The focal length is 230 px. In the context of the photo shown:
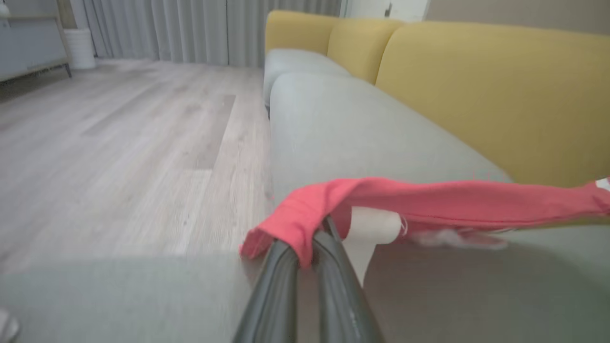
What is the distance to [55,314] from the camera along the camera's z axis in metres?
0.19

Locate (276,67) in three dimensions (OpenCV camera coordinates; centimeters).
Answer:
(-17.8, -72.9, 147.8)

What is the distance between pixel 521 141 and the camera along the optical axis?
58.8 cm

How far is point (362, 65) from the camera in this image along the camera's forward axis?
149.9 cm

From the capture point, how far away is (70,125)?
1.27 m

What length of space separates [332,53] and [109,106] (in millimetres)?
1858

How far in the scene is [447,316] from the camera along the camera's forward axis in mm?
221

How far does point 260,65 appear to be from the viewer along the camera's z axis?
10.608 ft

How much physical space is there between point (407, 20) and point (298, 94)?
127.9 centimetres

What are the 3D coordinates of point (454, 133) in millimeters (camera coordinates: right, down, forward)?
(524, -167, 802)

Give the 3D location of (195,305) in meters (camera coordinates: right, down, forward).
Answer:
(-0.103, 0.117, 0.215)

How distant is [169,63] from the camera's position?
2935 millimetres

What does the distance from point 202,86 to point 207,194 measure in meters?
1.66

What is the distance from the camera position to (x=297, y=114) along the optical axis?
2.452 ft

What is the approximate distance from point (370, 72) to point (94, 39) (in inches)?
137.71

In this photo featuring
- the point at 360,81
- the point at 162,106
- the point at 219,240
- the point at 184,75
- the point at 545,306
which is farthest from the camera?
the point at 184,75

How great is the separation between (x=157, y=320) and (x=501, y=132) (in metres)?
0.86

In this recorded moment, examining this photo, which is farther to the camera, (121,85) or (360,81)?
(121,85)

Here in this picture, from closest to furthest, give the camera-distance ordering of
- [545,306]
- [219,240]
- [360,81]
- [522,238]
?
[545,306]
[522,238]
[219,240]
[360,81]

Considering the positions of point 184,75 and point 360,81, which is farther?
point 184,75

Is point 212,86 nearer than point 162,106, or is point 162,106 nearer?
point 162,106

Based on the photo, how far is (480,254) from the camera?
0.991ft

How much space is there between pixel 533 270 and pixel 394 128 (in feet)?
1.55
